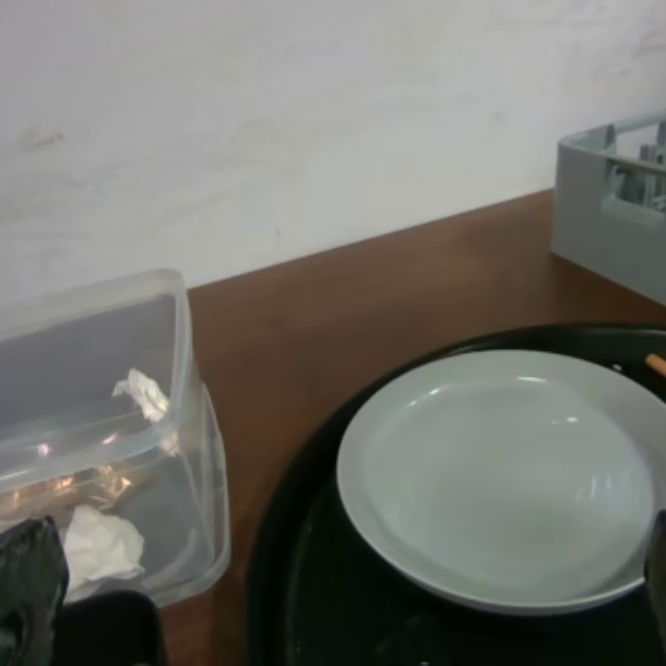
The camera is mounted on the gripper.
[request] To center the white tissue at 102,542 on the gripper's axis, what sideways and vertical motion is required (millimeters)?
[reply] 124 mm to the left, 145 mm down
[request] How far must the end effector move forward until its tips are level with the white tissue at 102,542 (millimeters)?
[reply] 144 mm
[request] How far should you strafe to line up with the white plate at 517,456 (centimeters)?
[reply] 9.0 cm to the right
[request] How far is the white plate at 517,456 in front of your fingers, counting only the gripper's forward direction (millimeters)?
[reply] 209 mm
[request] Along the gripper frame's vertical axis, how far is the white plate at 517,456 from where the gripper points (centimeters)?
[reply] 14.2 cm down
